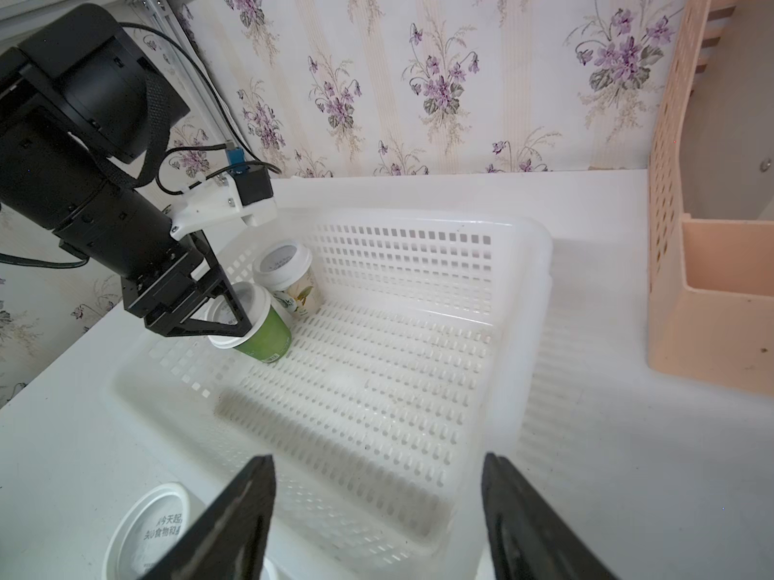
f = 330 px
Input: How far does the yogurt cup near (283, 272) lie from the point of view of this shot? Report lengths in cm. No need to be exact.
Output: 38
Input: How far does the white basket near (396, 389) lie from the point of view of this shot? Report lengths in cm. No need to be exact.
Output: 32
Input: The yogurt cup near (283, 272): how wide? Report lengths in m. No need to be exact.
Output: 0.06
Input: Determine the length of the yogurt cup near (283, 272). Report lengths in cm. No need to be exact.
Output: 9
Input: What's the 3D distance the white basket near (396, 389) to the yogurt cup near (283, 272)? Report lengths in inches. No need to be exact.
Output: 7
